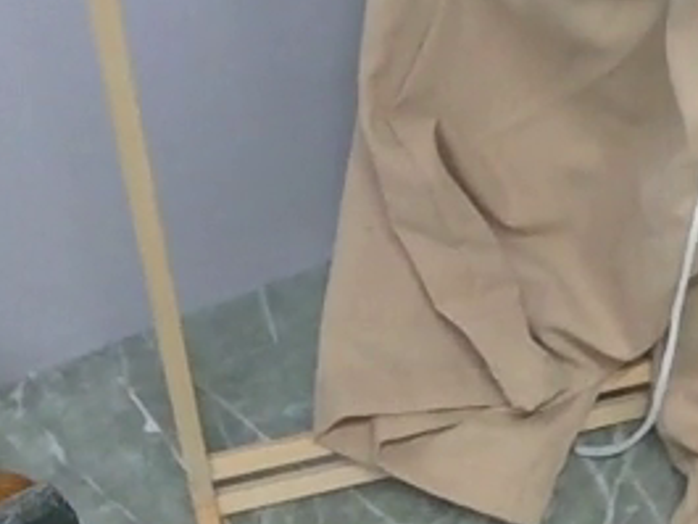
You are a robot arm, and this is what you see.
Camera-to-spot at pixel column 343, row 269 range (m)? That's 0.658 m.
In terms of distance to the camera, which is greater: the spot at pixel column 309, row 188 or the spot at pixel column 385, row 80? the spot at pixel column 309, row 188
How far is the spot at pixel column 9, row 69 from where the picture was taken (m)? Close to 0.683 m.
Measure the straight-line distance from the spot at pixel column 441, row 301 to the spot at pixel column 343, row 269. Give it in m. It's about 0.059 m.
